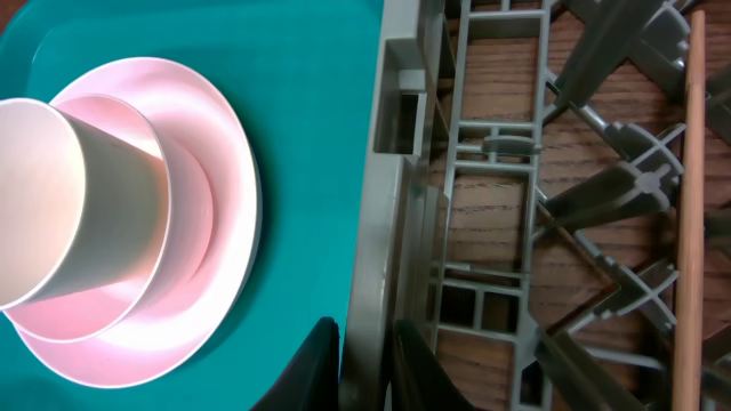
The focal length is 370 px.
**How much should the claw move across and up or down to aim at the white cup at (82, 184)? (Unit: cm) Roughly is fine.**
left: 9, up: 3

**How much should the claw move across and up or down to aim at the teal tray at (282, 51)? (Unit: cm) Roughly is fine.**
left: 5, up: 6

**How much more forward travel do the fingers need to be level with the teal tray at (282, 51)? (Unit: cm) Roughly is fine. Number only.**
16

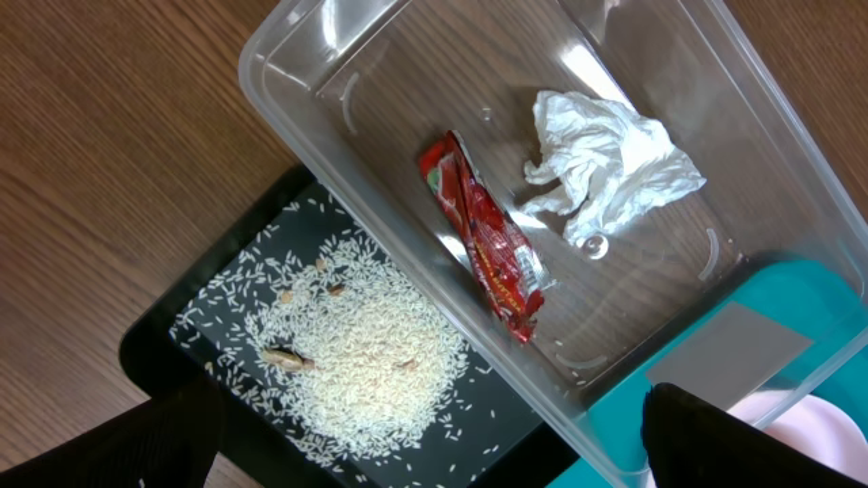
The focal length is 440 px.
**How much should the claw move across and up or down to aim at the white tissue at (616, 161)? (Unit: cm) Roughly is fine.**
right: 10, up: 1

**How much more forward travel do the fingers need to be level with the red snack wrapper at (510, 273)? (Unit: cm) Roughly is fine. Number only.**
18

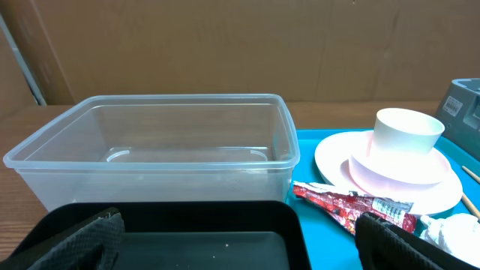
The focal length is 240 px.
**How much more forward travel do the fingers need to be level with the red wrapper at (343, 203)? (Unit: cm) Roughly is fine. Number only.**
15

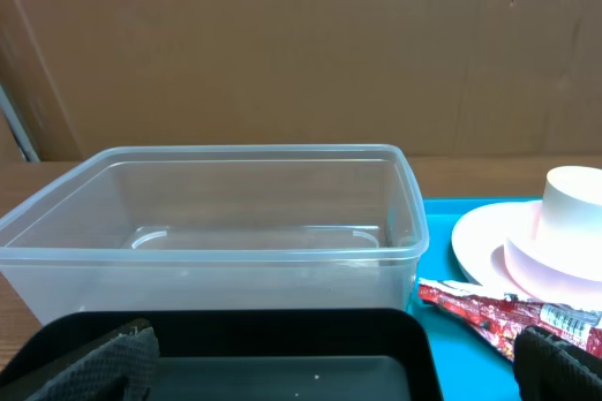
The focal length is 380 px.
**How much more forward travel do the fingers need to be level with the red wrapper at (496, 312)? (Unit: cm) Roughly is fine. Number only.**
15

